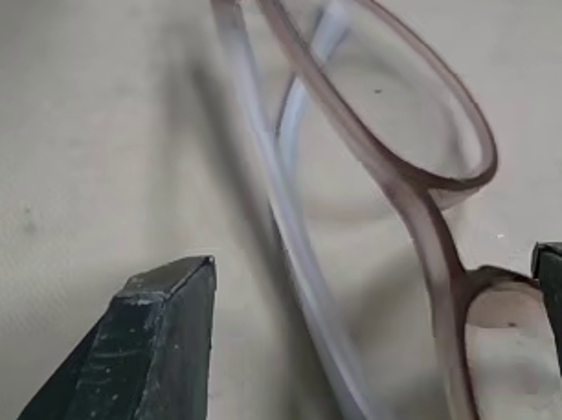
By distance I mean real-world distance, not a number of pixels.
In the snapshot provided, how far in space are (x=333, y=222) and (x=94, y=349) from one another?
0.061 metres

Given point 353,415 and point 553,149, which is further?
point 553,149

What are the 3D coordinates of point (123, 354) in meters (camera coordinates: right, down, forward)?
(-0.016, 0.015, 0.075)

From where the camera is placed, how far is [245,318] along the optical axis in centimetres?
11.9

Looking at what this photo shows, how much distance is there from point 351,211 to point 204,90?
0.036 meters

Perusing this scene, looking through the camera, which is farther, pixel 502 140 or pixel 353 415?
pixel 502 140

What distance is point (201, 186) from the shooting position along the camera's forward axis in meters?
0.129

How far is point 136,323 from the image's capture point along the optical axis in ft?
0.269

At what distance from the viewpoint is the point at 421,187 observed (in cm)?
12.5

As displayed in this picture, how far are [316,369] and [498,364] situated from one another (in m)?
0.030

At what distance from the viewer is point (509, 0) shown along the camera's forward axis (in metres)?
0.162

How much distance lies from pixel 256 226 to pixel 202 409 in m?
0.034

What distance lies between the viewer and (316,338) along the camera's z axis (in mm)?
116

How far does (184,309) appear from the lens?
9.7 cm

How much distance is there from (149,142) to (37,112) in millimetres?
21

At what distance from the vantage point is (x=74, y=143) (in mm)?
130

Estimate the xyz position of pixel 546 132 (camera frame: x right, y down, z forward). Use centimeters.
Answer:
(5.4, -1.6, 14.4)

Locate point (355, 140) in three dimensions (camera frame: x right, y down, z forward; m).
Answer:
(0.013, -0.013, 0.130)

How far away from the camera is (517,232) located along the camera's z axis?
133mm

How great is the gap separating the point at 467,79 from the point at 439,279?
0.051 m
